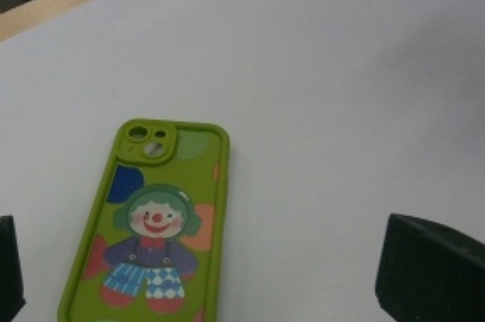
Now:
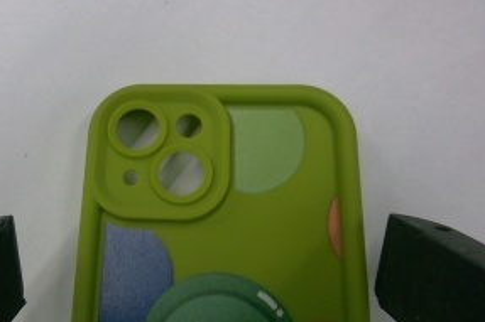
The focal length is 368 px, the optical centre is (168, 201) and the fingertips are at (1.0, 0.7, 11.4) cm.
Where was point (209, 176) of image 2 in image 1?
[165, 150]
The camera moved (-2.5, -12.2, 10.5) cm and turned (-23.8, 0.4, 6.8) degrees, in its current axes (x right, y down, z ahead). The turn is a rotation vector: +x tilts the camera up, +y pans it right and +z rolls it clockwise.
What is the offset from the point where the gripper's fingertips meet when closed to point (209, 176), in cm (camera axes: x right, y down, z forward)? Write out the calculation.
In image 1: (165, 150)
Lens distortion: small
Without the rotation = (165, 150) rotated by (23.8, -0.4, -6.8) degrees = (145, -25)
Disparity in y = -25 - 176 = -201 px
Pixels from centre = -25 - 201 = -226 px
Depth = (focal length · move down - pixels from centre · move ahead) / disparity = (368 · (-12.2) - (-226) · 10.5) / (-201) = (-4489.6 - (-2373)) / (-201) = -2116.6 / (-201) = 10.5 cm
Right of the camera = (x - centre x) · depth / focal length = (209 - 168) · 10.5 / 368 = 1.2 cm
Down from the camera = (y - centre y) · depth / focal length = (176 - 201) · 10.5 / 368 = -0.7 cm
Offset = (right, down, depth) - fingertips = (1.2, -0.7, 10.5) - (1.0, 0.7, 11.4) = (0.2, -1.4, -0.9) cm
Between the fingers? maybe
